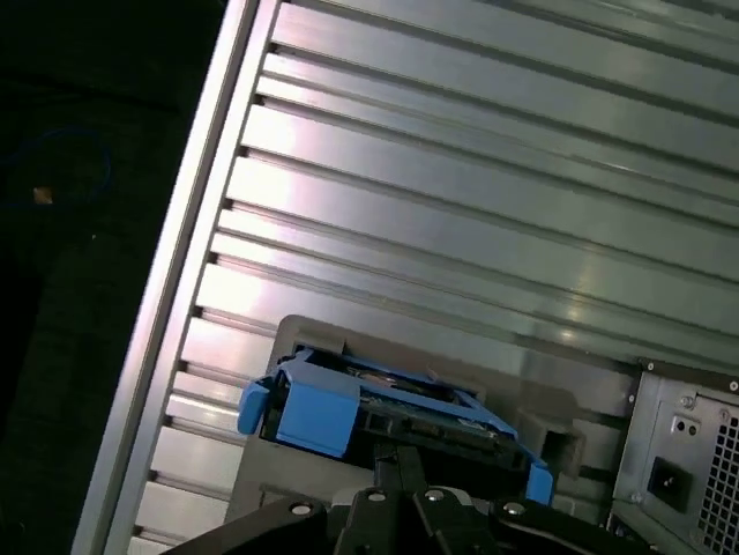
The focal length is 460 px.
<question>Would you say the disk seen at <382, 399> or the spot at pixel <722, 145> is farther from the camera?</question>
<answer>The more distant is the spot at pixel <722, 145>.</answer>
